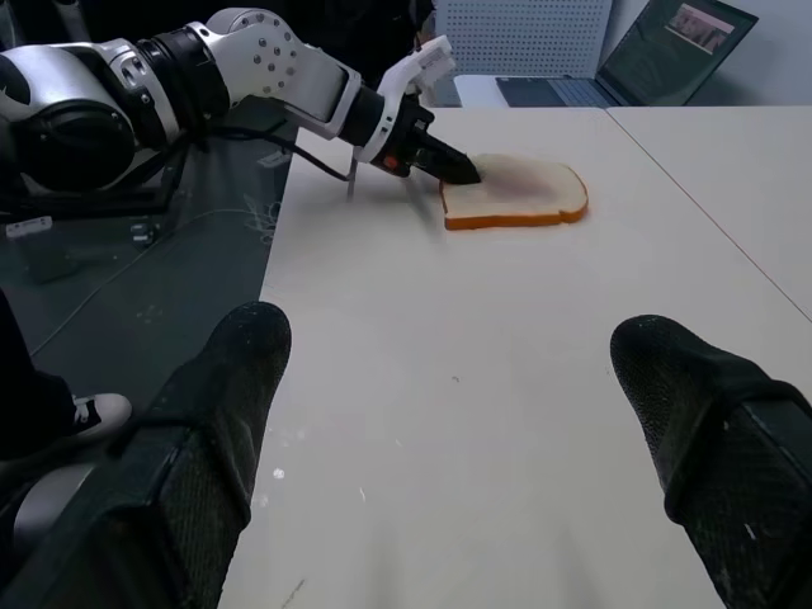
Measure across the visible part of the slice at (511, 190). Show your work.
True size ≈ 13.9 cm
Edges: (442, 194), (585, 186)
Apparent size = √((585 - 442)² + (194 - 186)²) = 143 px
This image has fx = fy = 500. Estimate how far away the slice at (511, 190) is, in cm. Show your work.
Distance = focal length · true size / apparent size = 500 · 13.9 / 143 = 48.6 cm
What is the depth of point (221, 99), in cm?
36.8
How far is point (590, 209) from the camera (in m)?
0.45
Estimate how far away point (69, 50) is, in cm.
31.6
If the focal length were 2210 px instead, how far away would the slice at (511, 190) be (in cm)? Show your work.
Distance = focal length · true size / apparent size = 2210 · 13.9 / 143 = 214.8 cm
